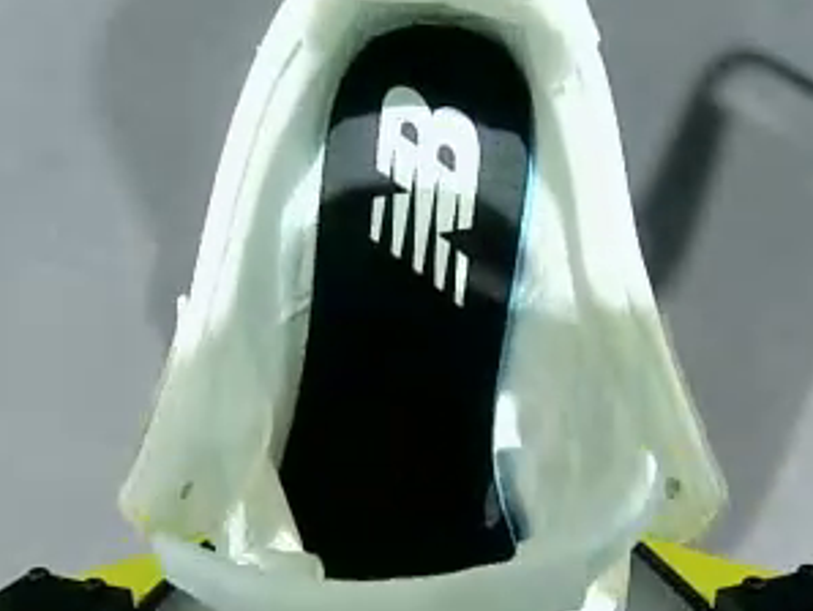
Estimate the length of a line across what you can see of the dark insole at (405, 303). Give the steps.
Actual size ≈ 5.4 cm
Opposite edges: (312, 300), (509, 307)
Size in pixels = √((509 - 312)² + (307 - 300)²) = 197 px
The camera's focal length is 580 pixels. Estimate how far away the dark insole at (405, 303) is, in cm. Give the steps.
Distance = focal length × actual size / size in pixels = 580 × 5.4 / 197 = 15.9 cm
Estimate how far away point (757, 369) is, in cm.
21.4
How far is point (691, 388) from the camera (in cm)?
21.4
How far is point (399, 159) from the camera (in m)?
0.15
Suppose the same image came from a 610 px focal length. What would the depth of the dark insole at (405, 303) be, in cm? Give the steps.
Distance = focal length × actual size / size in pixels = 610 × 5.4 / 197 = 16.7 cm
